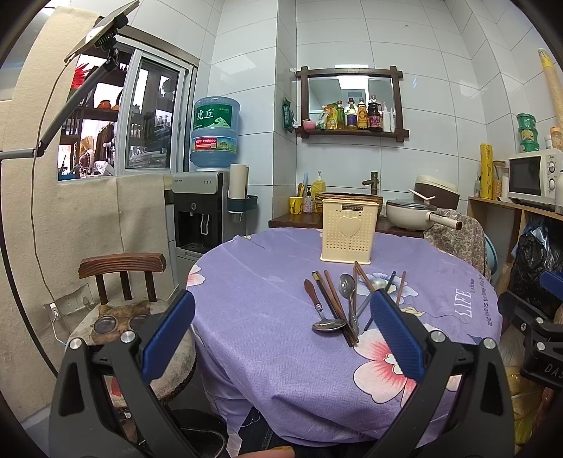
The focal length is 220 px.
nearest pick (point 423,286, point 158,78): point 423,286
straight-line distance point 418,354 to point 279,115 (mm): 1300
spatial distance point 273,78 to point 234,396 (mm): 1363
Distance (point 423,286, point 158,78) (mm): 1486
